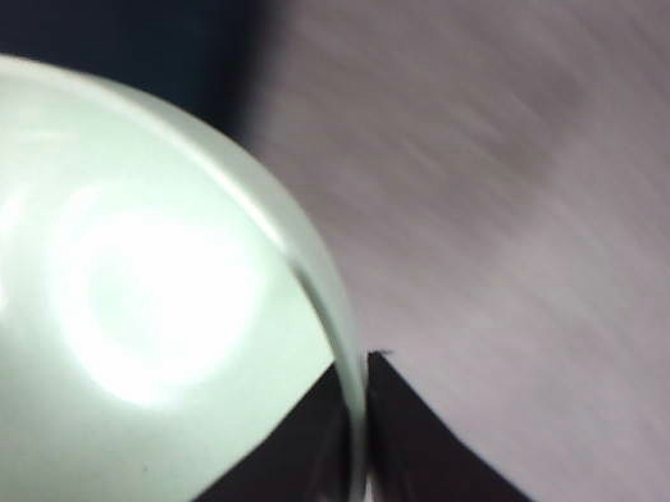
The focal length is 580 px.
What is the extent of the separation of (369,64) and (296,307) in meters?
0.129

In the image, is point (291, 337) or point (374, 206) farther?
point (374, 206)

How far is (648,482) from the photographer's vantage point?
24.4cm

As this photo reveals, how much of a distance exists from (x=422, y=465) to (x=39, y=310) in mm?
117

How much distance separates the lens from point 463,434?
0.251 metres

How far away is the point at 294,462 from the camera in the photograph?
0.270ft

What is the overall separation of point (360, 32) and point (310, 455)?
0.185m

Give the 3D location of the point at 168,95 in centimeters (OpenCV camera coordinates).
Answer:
(-6.8, -6.3, 23.7)

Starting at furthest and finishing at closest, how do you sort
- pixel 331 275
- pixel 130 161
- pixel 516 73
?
pixel 516 73 > pixel 130 161 > pixel 331 275

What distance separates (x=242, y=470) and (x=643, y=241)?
204mm

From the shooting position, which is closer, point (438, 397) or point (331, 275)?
point (331, 275)

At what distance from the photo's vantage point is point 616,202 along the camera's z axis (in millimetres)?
227

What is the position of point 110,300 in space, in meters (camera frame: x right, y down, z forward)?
(-0.059, 0.013, 0.155)

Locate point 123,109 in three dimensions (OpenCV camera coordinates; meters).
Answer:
(-0.036, -0.024, 0.101)

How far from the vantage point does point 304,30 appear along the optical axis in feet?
0.754

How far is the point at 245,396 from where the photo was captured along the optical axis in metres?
0.151

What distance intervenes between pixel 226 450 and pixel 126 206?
6.6 cm

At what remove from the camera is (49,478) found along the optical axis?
151 mm

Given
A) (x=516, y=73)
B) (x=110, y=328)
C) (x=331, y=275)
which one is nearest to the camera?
(x=331, y=275)

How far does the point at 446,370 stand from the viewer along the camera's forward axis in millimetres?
248

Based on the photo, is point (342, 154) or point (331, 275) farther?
point (342, 154)

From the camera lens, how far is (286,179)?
0.793 feet
